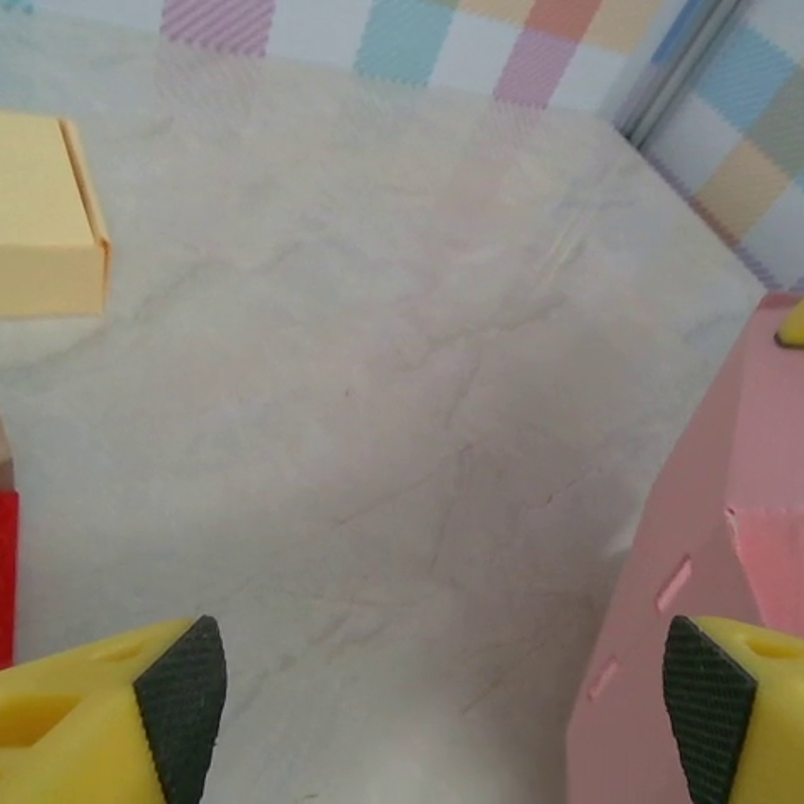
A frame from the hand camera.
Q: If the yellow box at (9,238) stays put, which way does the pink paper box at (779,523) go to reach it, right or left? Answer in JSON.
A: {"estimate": "left"}
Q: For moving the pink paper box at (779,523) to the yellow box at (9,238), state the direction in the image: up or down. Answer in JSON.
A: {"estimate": "up"}
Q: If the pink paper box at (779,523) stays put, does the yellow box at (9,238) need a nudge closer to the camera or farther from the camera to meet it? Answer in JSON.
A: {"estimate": "closer"}
